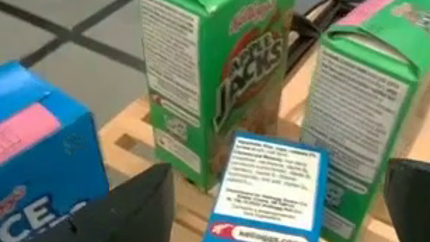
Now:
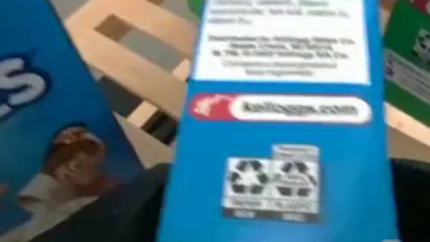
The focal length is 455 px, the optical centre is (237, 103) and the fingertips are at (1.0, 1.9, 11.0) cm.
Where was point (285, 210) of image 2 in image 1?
out of view
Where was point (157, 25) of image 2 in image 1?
[128, 165]
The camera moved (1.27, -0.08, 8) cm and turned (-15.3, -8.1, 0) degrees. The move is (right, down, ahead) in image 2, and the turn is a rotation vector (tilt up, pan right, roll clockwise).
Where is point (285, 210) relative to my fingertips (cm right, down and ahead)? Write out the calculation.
Match in image 1: out of view, so can't triangulate
Depth by eye ≈ 8.0 cm
Right of the camera = (x - centre x) * depth / focal length = (285 - 237) * 8.0 / 455 = 0.8 cm
Down from the camera = (y - centre y) * depth / focal length = (210 - 103) * 8.0 / 455 = 1.9 cm
From the fingertips = (right, down, depth) - fingertips = (0.8, 1.9, 8.0) - (1.0, 1.9, 11.0) = (-0.2, 0.0, -3.0) cm
Between the fingers? maybe
